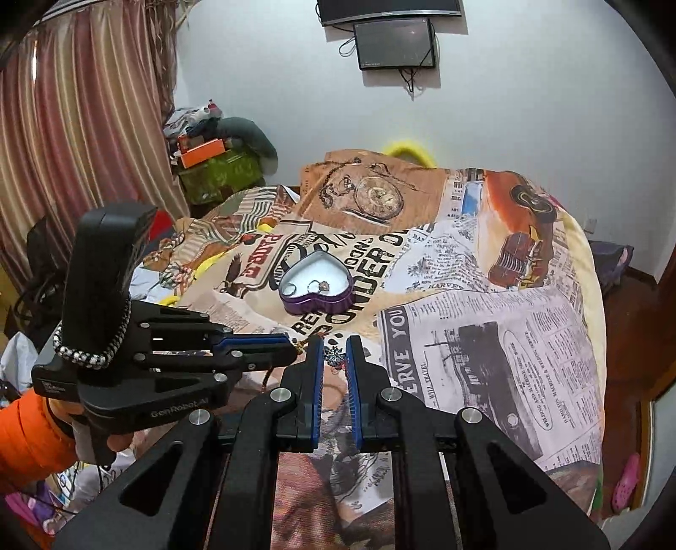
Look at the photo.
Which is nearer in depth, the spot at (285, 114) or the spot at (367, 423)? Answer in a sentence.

Between the spot at (285, 114) and the spot at (367, 423), the one more in the foreground is the spot at (367, 423).

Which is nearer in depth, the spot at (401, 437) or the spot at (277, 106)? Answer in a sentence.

Between the spot at (401, 437) and the spot at (277, 106), the one more in the foreground is the spot at (401, 437).

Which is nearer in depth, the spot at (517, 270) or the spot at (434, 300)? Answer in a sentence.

Between the spot at (517, 270) and the spot at (434, 300), the one more in the foreground is the spot at (434, 300).

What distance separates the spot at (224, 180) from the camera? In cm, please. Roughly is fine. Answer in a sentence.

The photo places the spot at (224, 180) at a depth of 149 centimetres.

